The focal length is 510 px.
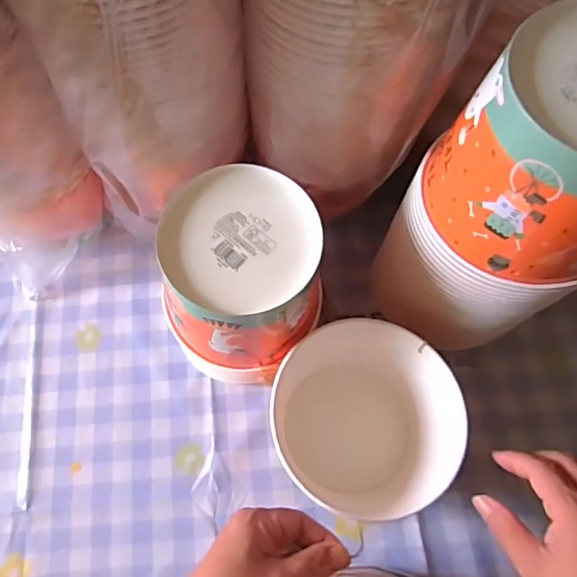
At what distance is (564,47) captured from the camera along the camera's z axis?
0.323 meters

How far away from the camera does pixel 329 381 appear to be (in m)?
0.566

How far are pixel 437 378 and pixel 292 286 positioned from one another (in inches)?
6.72

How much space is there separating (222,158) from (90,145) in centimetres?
12.7

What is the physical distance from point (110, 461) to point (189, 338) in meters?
0.182

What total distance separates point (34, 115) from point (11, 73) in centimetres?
4.8

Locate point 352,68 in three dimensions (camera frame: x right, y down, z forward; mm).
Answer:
(44, -160, 367)

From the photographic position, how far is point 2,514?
0.523m

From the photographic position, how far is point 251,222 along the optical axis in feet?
1.361

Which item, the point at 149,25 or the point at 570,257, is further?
the point at 570,257

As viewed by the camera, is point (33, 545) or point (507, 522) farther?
point (33, 545)

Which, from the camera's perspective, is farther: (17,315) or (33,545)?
(17,315)

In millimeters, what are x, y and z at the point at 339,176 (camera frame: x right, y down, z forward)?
(46, -106, 482)

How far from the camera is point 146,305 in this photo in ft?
2.004

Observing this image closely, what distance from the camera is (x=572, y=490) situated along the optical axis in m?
0.353

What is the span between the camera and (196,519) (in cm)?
53.3

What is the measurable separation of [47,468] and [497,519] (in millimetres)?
442

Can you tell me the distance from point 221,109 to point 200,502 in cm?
39.8

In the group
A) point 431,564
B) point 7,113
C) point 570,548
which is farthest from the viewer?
point 431,564

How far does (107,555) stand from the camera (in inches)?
20.40

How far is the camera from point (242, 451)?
56.0 centimetres

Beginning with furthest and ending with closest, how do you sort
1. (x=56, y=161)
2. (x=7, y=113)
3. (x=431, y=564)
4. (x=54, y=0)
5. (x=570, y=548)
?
(x=431, y=564)
(x=56, y=161)
(x=7, y=113)
(x=570, y=548)
(x=54, y=0)

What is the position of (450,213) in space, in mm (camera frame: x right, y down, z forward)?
(121, -58, 397)
